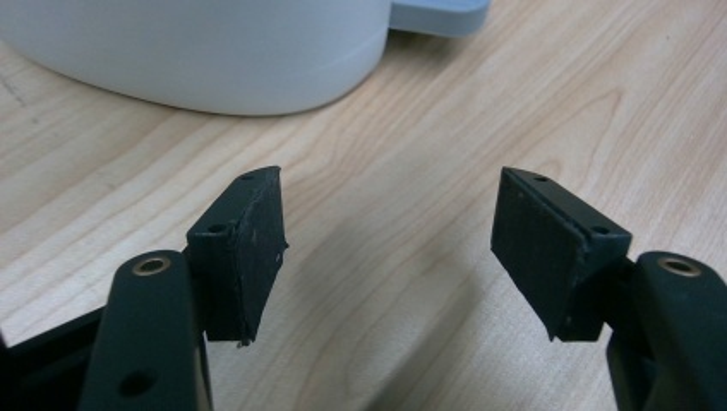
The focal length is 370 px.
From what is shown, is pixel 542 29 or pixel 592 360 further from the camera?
pixel 542 29

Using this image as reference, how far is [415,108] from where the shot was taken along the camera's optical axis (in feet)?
0.475

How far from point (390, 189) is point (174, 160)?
0.078 m

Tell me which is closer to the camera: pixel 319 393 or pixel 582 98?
pixel 319 393

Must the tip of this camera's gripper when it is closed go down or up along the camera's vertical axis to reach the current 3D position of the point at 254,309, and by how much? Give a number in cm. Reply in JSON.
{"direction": "down", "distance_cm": 2.7}

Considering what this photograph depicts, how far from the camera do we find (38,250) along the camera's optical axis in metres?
0.116

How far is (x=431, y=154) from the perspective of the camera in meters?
0.135

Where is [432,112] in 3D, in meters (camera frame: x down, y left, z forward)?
(-0.036, -0.027, 0.144)

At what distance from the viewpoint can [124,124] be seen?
0.139 metres

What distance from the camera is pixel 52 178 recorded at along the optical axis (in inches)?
5.02

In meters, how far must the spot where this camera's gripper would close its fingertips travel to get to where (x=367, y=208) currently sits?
0.018

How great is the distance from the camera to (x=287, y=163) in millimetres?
132

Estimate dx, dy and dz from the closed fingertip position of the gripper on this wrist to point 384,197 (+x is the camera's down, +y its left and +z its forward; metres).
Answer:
(0.002, -0.003, 0.019)

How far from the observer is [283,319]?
10.7 centimetres

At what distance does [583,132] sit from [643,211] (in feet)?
0.116

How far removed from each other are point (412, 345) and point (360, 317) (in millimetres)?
16

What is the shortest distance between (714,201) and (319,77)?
5.61 inches

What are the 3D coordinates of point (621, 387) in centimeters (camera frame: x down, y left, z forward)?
(3.2, -4.5, 6.4)

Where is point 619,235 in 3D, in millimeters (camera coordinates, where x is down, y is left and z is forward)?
(5, -46, 66)

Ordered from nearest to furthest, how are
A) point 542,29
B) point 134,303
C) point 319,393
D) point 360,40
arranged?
point 134,303
point 319,393
point 360,40
point 542,29

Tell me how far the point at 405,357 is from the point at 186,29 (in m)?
0.114

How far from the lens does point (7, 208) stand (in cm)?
12.2

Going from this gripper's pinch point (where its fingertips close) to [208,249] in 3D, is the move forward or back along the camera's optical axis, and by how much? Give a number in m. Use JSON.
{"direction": "back", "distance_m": 0.039}

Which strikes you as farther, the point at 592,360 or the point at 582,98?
the point at 582,98

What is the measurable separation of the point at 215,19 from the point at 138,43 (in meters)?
0.033

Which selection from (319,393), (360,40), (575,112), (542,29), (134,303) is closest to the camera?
(134,303)

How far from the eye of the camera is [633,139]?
14.0 cm
